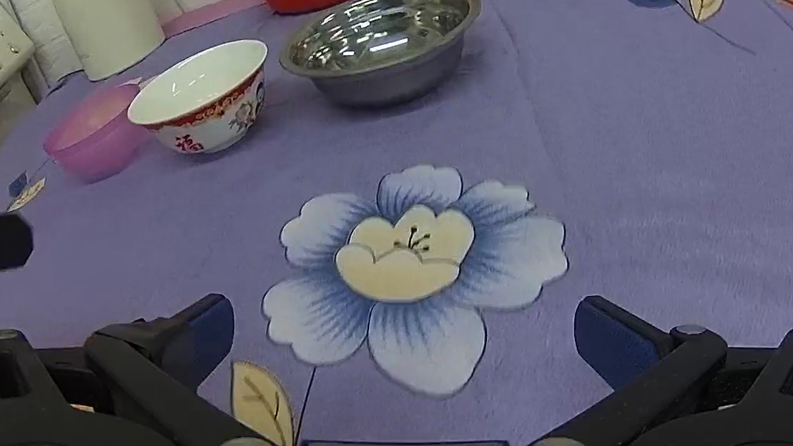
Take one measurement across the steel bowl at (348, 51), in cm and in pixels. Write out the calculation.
True span ≈ 11.1 cm
Edges: (293, 73), (467, 28)
Apparent span = √((467 − 293)² + (73 − 28)²) = 180 px
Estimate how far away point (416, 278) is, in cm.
22.7
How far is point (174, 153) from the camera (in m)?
0.381
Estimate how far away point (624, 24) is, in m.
0.363
